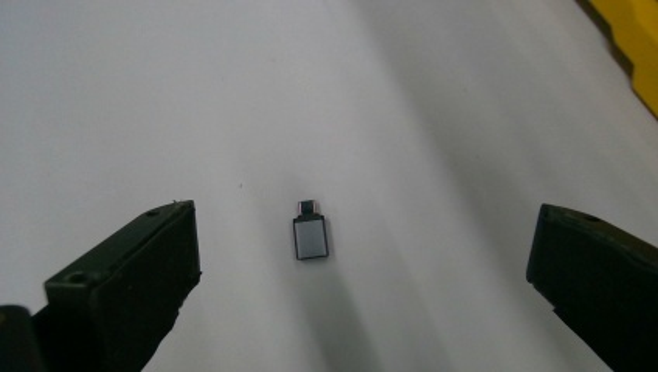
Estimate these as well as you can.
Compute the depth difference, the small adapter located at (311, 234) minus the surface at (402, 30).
-3.8 cm
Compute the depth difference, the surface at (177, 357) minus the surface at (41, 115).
-3.5 cm
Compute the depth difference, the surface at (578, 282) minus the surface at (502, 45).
-11.1 cm
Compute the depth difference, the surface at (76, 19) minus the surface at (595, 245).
12.5 cm
